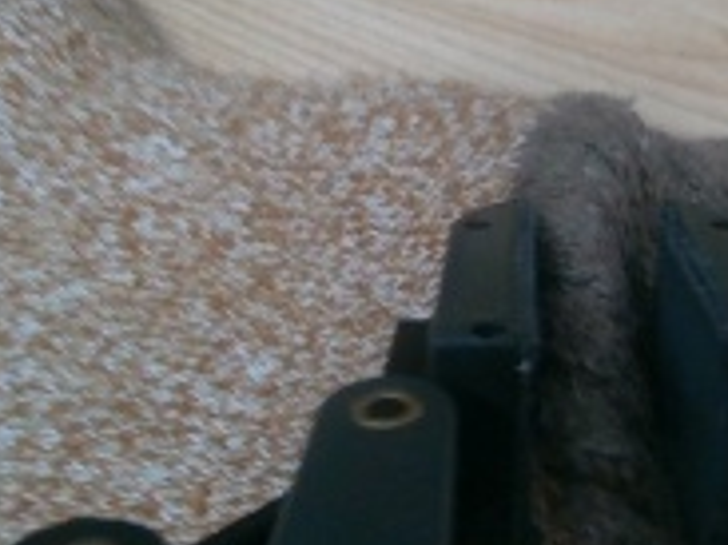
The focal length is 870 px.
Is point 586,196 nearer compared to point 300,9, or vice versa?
point 586,196

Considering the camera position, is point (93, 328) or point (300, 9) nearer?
point (93, 328)

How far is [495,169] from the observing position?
0.13 meters

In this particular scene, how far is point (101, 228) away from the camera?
0.516 ft

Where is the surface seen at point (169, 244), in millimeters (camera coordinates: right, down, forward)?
(-31, -5, 150)

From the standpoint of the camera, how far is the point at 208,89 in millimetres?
172

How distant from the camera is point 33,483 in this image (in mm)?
121

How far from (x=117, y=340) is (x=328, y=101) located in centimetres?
5.5

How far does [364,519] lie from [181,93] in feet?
0.42

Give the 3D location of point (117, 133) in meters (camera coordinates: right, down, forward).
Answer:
(-0.045, -0.026, 0.170)

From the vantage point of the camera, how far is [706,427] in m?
0.07

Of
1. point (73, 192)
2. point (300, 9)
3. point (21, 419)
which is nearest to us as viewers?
point (21, 419)

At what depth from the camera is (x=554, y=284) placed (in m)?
0.10

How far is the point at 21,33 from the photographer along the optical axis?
7.20 inches

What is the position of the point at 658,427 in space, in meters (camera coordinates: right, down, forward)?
(0.031, 0.016, 0.088)

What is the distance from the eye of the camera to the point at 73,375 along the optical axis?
0.14 m

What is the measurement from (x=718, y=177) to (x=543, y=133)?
26 mm

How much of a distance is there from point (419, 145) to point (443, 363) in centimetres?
7.1

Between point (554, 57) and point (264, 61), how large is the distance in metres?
0.06

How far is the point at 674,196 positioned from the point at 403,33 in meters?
0.09

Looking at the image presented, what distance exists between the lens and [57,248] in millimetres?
158

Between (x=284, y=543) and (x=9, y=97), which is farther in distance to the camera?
(x=9, y=97)

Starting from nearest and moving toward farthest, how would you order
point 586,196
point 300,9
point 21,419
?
point 586,196, point 21,419, point 300,9
